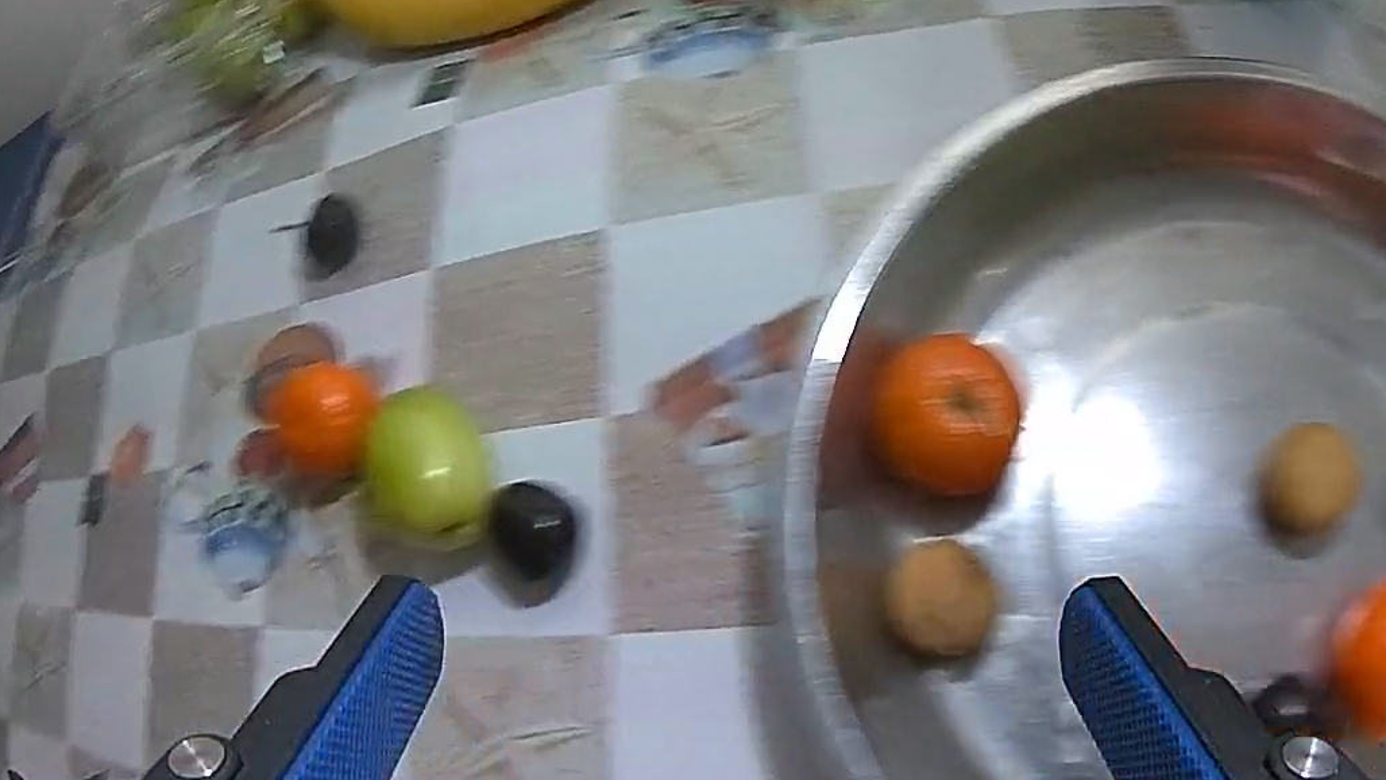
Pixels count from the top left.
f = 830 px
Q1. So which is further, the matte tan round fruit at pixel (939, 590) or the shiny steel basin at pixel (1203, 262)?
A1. That would be the shiny steel basin.

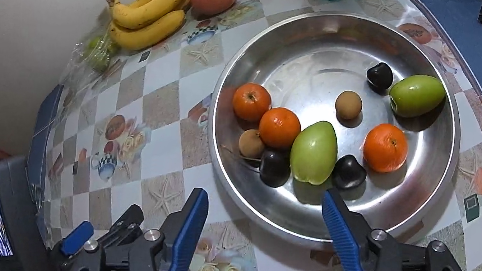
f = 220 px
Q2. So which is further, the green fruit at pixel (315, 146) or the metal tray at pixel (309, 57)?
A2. That would be the metal tray.

